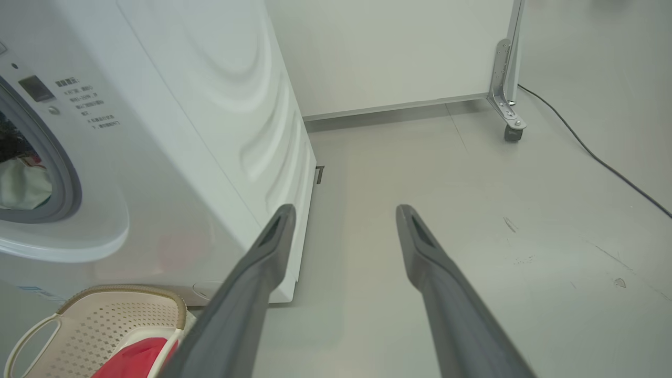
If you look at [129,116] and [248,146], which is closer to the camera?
[129,116]

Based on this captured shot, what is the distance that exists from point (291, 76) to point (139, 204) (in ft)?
2.296

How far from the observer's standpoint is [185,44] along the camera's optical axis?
0.955 feet

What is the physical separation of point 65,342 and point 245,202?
1.564 feet

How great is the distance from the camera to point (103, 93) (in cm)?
20.9

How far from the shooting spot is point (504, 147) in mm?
763

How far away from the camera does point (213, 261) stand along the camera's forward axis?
0.412 meters

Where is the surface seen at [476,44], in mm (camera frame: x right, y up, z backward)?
(439, 491, -743)

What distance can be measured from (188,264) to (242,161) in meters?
0.193

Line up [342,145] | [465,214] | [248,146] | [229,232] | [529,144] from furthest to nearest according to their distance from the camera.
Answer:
[342,145], [529,144], [465,214], [248,146], [229,232]

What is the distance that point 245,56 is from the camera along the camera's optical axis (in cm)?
43.9

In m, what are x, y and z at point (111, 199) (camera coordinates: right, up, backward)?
(-0.289, 0.014, -0.337)

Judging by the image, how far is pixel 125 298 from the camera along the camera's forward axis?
1.663ft

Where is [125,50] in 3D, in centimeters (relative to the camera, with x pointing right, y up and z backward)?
(-17.5, 13.7, -21.5)

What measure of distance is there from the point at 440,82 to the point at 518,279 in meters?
0.649

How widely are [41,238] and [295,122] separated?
0.563 m

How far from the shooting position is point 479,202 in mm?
648

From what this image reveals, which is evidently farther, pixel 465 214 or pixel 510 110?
pixel 510 110

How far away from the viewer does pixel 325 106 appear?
0.920 m

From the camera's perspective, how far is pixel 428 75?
820 millimetres

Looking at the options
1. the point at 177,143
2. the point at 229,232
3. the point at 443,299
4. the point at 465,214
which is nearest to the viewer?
the point at 443,299

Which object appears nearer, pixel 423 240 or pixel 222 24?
pixel 423 240

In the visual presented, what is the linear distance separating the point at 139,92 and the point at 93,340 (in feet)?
1.903
